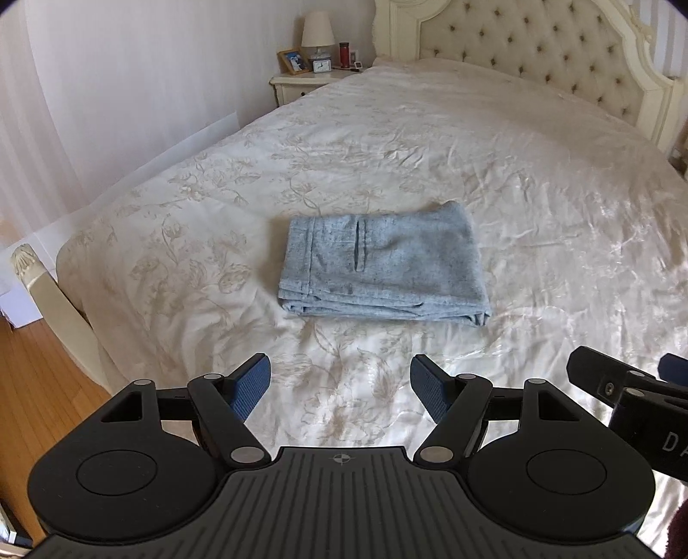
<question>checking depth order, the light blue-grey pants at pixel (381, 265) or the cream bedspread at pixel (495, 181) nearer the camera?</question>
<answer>Pretty sure it's the light blue-grey pants.</answer>
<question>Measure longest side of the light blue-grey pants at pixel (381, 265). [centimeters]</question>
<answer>It's about 30.6 centimeters long.</answer>
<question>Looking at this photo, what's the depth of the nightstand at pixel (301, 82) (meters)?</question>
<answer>Somewhere near 1.481 meters.</answer>
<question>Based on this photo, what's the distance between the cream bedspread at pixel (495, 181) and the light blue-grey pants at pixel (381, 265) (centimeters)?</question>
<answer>Close to 37.9 centimeters.</answer>
